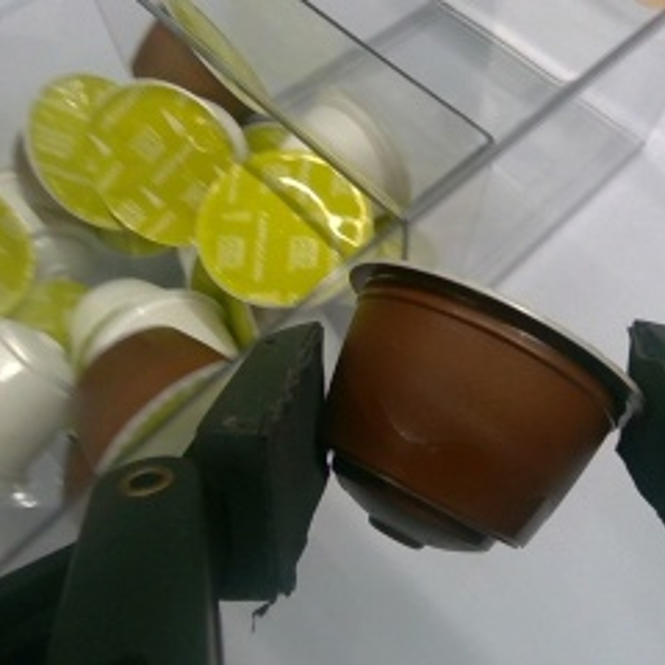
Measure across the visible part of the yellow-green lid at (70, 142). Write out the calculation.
Actual span ≈ 4.6 cm
Edge pixels: (69, 76), (72, 214)
Span in the image = sqrt((72 - 69)^2 + (214 - 76)^2) = 138 px
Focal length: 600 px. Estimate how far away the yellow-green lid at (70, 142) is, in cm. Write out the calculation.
Depth = focal length * actual span / span in the image = 600 * 4.6 / 138 = 20.0 cm
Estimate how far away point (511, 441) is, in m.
0.073
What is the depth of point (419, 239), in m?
0.163
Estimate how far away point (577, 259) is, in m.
0.285
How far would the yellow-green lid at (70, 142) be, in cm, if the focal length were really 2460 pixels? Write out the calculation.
Depth = focal length * actual span / span in the image = 2460 * 4.6 / 138 = 82.0 cm
